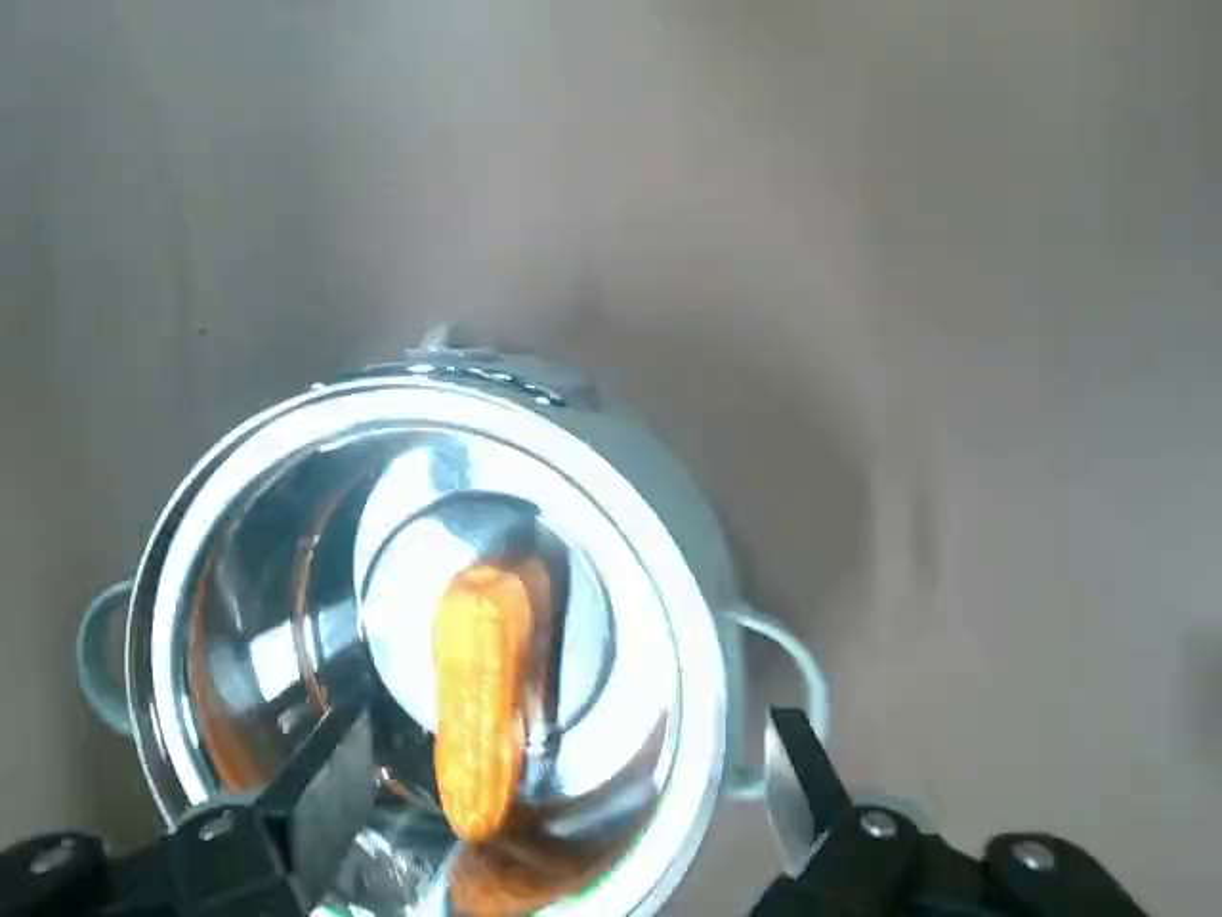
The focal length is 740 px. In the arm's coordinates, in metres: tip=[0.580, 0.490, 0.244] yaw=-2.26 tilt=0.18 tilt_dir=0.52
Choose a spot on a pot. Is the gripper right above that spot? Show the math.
Pot: pixel (705, 633)
Going straight down, the gripper lands at: (675, 541)
Offset right in the picture ≈ 0.023 m
Offset up in the picture ≈ -0.009 m
Picture right, in the arm's axes = (cos(yaw), sin(yaw)) = (cos(-2.26), sin(-2.26)) = (-0.636, -0.772)
Picture up, in the arm's axes = (-sin(yaw), cos(yaw)) = (0.772, -0.636)
Move = offset right × picture right + offset up × picture up = 0.023 × (-0.636, -0.772) + (-0.009) × (0.772, -0.636) = (-0.022, -0.012) m
Target = tip + move = (0.580, 0.490) + (-0.022, -0.012) = (0.558, 0.478) m
Length of the move = √((-0.022)² + (-0.012)²) = 0.025 m
Lined up (within 0.02 m)? 0.025 ≥ 0.02, so no
